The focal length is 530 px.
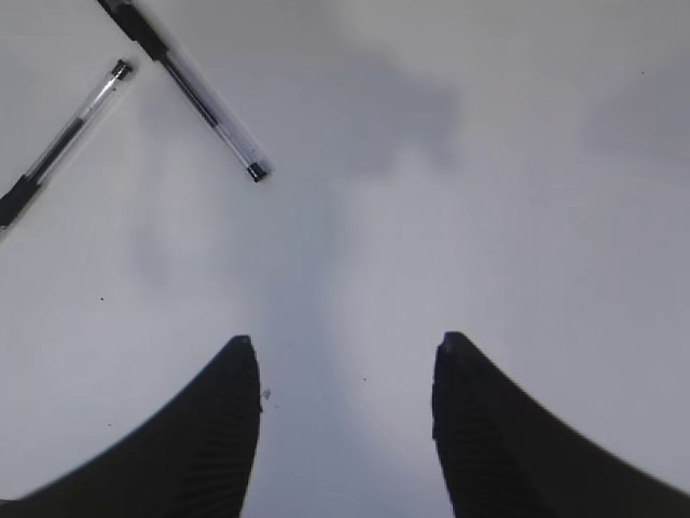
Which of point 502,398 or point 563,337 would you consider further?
point 563,337

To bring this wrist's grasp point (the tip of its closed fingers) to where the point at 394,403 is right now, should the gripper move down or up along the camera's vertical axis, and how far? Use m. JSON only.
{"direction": "down", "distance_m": 0.067}

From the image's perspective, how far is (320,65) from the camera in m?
0.281

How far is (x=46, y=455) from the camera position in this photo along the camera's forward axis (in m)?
0.314

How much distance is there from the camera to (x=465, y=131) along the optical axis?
0.280 meters

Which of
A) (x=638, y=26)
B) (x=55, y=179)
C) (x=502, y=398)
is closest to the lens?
(x=502, y=398)

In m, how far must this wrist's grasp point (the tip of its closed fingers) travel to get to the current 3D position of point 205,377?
0.035

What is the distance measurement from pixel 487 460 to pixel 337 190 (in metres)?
0.216

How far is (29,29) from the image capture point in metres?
0.288

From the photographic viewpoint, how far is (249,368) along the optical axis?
0.106m

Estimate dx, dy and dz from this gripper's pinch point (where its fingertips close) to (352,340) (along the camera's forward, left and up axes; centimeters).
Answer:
(17.5, -0.4, -3.1)

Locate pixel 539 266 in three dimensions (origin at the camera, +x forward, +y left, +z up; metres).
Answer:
(0.285, -0.103, -0.014)

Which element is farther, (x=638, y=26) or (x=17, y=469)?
(x=17, y=469)

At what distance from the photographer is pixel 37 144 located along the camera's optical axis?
0.967 feet

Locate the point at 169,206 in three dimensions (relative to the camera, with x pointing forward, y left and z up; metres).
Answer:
(0.294, 0.098, 0.018)

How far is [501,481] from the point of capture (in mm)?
75

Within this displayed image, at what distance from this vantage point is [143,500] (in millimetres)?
62

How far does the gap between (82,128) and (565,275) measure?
27.3cm

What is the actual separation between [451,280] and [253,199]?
11.7 cm

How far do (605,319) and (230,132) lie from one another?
8.89 inches

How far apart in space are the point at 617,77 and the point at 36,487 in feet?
1.310

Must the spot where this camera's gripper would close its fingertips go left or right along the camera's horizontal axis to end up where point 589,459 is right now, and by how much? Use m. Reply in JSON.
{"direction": "right", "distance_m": 0.033}

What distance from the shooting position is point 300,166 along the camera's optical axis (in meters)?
0.287

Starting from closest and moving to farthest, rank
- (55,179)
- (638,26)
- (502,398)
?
(502,398), (638,26), (55,179)

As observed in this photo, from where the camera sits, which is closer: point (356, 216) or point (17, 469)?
point (356, 216)

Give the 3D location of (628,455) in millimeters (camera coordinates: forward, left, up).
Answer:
(292, -154, -119)

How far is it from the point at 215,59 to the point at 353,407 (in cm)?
20.5
